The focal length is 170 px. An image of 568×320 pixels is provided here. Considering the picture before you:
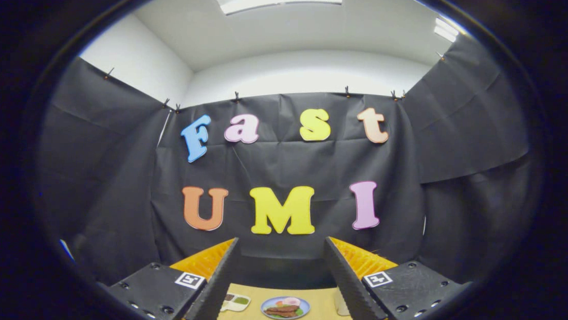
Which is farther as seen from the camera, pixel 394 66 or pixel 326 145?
pixel 394 66

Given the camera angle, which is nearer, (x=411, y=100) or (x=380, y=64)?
(x=411, y=100)

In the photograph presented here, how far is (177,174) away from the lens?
90.9cm

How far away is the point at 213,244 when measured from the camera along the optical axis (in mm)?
747

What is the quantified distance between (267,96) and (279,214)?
86.2cm

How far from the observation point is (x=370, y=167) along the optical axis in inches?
33.42

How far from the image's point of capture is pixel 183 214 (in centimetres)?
81.4

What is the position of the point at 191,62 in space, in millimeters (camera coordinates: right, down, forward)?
(-1216, -1505, 1547)

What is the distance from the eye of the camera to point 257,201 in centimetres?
82.9

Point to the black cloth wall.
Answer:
(281, 168)

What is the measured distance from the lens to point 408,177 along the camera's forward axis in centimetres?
77.9

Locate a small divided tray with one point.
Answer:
(236, 301)

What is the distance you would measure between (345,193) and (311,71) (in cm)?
131.0

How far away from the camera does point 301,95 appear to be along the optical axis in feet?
3.407

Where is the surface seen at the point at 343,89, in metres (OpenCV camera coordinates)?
(0.510, -0.716, 1.260)

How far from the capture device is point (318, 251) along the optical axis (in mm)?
719

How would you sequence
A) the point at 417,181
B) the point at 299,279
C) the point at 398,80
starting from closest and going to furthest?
1. the point at 299,279
2. the point at 417,181
3. the point at 398,80

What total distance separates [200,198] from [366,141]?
104.4cm

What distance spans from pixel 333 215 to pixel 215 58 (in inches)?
90.23
